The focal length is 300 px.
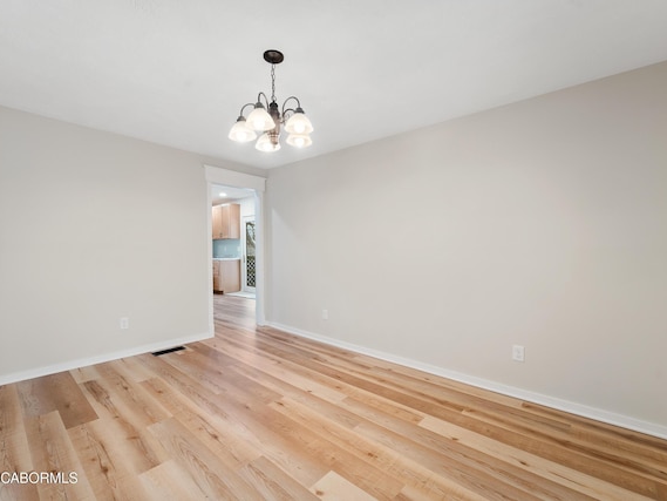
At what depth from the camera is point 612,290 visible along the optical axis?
7.14 feet

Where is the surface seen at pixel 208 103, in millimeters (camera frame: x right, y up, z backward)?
(-1068, 1241, -2469)

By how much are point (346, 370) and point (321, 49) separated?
8.89ft

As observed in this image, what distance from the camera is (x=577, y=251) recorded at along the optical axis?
2.29 metres

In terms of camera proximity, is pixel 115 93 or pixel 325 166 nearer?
pixel 115 93

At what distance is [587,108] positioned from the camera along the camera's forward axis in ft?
7.39

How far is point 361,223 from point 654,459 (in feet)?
9.01

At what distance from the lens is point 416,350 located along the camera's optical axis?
3.08 metres

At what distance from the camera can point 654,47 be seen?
1895 millimetres

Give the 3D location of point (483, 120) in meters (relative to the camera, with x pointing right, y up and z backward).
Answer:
(1.32, 1.15, -2.68)

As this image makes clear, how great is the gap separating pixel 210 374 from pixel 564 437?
2795 millimetres

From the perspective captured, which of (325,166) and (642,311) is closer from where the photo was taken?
(642,311)

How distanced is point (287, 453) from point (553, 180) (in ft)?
8.88

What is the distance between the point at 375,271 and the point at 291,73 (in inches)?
83.7

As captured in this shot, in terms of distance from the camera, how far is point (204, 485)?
1.50m

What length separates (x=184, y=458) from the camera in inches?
66.0

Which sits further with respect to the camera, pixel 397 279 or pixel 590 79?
pixel 397 279

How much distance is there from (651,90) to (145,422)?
4.07m

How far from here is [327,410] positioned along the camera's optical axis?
224 centimetres

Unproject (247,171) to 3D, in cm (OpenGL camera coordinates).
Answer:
(-128, 117, -437)

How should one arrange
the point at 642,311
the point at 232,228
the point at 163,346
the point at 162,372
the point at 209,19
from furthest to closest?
the point at 232,228
the point at 163,346
the point at 162,372
the point at 642,311
the point at 209,19

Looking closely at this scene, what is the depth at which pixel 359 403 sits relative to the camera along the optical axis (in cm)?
236

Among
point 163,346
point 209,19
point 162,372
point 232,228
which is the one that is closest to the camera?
point 209,19
